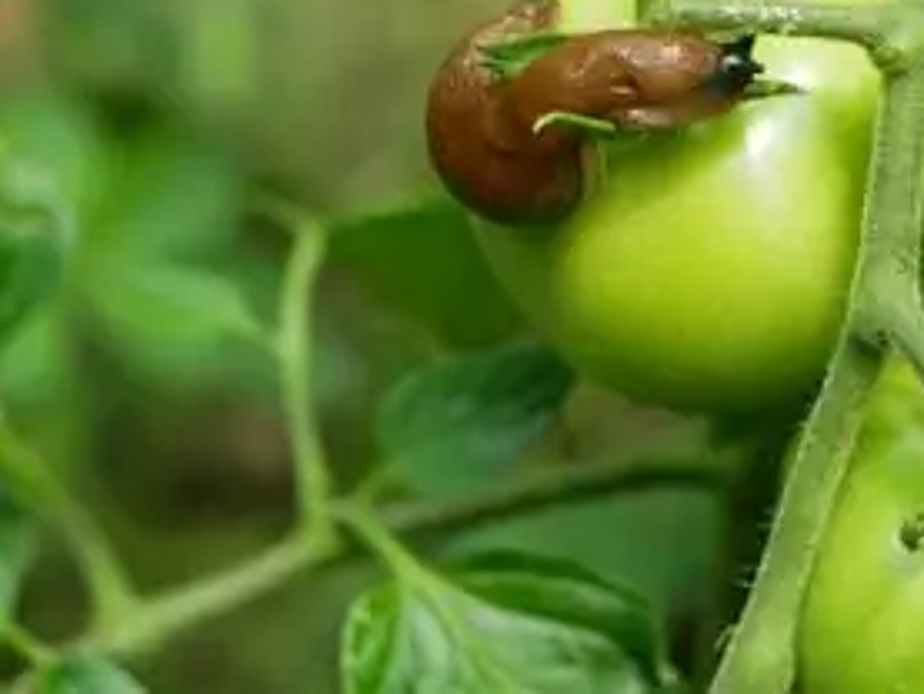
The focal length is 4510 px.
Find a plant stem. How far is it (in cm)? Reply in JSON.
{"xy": [401, 522], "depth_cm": 65.0}
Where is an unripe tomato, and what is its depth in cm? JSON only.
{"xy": [712, 195], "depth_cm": 54.2}
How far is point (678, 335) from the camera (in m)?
0.548
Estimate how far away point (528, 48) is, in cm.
54.1
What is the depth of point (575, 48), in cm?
53.4
